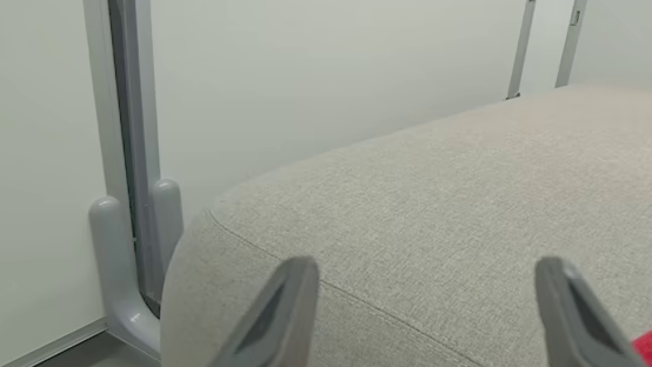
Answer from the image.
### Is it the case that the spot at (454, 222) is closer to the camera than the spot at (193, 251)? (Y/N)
Y

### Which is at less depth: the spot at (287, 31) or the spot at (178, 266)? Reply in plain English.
It looks like the spot at (178, 266) is nearer.

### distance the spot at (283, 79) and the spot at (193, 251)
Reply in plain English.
Best guess: 44.0 centimetres.

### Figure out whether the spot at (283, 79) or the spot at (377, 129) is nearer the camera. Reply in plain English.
The spot at (283, 79), by the look of it.

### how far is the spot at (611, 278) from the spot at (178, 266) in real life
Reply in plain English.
35.4 centimetres

